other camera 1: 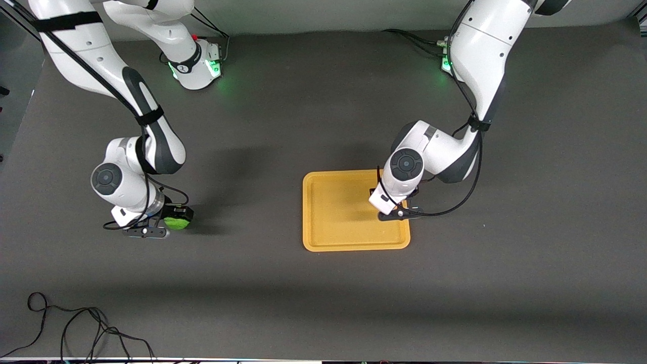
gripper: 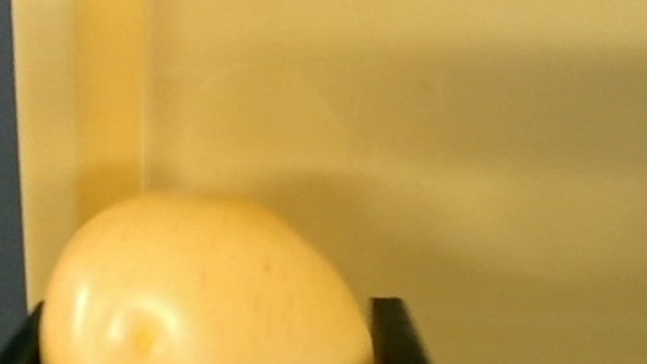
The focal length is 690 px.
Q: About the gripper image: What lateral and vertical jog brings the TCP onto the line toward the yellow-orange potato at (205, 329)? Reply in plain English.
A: 0 millimetres to the left and 26 millimetres up.
